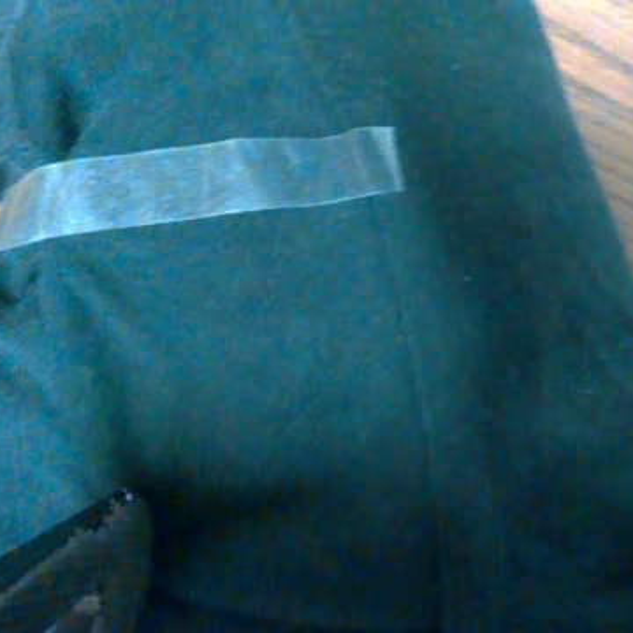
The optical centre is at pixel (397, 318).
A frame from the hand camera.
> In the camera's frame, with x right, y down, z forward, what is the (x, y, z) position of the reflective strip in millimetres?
[-33, -30, 120]
